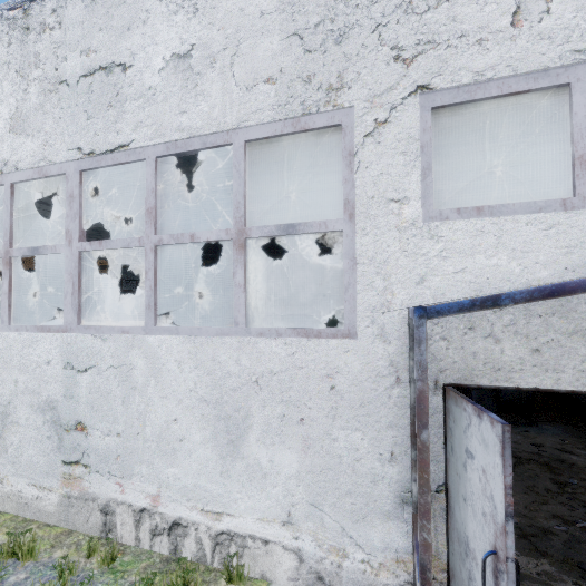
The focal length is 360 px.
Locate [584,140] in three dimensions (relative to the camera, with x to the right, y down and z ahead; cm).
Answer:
(257, -135, 335)

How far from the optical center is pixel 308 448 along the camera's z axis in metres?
3.86

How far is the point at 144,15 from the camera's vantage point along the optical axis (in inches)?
187

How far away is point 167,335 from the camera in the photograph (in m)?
4.41

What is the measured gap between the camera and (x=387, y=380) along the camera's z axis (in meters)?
3.67

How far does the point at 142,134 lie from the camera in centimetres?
467

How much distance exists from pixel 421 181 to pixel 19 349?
234 inches

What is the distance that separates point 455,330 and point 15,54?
7492mm

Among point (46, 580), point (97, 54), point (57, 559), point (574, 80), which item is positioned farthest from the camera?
point (97, 54)

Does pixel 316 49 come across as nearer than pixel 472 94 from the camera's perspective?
No

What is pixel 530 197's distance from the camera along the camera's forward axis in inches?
527

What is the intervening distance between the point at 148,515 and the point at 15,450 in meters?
2.48

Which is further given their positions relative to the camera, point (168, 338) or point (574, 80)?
point (168, 338)

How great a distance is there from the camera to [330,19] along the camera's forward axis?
13.2 feet

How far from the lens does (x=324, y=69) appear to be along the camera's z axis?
4.01 metres

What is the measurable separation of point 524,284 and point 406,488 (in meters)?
2.25

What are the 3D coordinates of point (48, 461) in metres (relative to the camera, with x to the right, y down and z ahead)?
(-3.52, 2.43, 4.88)

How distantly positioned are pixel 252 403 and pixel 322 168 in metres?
7.87

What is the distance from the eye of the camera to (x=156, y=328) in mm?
4510

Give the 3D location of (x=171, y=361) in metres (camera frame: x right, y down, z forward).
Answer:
(-1.54, 0.87, 4.39)

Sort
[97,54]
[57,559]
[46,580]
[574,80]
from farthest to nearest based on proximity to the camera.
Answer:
[97,54] > [57,559] > [46,580] > [574,80]

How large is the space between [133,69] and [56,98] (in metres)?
1.41
